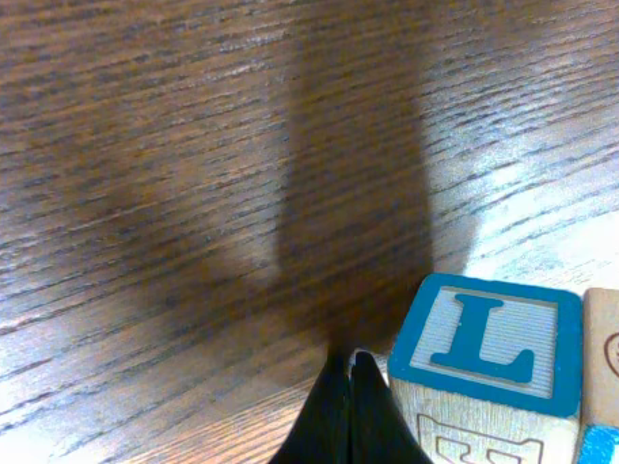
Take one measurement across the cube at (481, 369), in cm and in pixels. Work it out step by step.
Real size ≈ 3.2 cm
Edges: (388, 365), (579, 374)
Size in pixels = √((579 − 388)² + (374 − 365)²) = 191 px
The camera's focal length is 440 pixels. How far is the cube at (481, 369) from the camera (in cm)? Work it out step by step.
Distance = focal length × real size / size in pixels = 440 × 3.2 / 191 = 7.4 cm
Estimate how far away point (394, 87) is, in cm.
7.5
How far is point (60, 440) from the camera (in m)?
0.076
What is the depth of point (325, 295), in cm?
8.7
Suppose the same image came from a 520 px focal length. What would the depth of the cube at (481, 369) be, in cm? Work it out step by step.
Distance = focal length × real size / size in pixels = 520 × 3.2 / 191 = 8.7 cm
